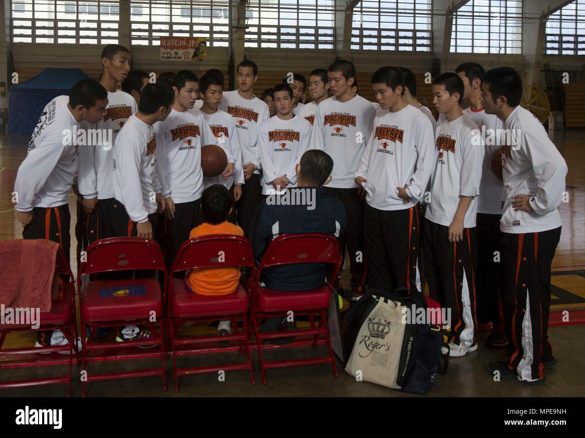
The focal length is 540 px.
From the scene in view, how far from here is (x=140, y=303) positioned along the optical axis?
286cm

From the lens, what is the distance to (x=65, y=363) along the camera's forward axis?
3.17 meters

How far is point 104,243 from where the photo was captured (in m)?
2.86

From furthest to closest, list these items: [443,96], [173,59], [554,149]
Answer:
[173,59], [443,96], [554,149]

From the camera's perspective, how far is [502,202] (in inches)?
145

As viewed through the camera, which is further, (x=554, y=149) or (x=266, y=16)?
(x=266, y=16)

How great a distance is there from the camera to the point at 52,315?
2811 mm

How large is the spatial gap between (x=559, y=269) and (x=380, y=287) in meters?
2.40

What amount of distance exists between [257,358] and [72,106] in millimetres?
1932

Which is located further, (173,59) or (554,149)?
(173,59)

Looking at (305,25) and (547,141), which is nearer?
(547,141)

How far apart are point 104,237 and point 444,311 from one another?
2386 millimetres

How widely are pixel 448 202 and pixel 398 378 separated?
121cm

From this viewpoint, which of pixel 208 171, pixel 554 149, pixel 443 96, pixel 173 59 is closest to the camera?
pixel 554 149

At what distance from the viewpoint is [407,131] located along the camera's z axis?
3.67m

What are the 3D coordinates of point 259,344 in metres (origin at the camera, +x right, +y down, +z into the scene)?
(-0.19, 0.72, 3.09)

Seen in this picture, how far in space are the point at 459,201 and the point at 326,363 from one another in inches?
51.9

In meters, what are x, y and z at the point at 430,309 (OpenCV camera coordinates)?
(0.83, 0.55, 3.23)

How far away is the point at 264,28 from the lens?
2161 cm

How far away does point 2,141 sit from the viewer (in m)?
18.6

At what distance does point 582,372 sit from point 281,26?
67.6 ft

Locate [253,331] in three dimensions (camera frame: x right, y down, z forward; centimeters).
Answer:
(-26, 74, 350)
